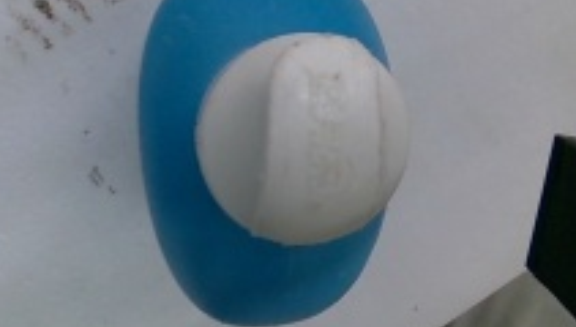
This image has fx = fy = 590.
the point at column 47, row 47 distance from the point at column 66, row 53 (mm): 9
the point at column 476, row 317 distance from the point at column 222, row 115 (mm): 400
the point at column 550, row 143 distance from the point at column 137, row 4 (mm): 212
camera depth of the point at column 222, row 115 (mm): 85
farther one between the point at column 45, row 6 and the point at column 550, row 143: point at column 550, row 143
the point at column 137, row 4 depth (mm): 260
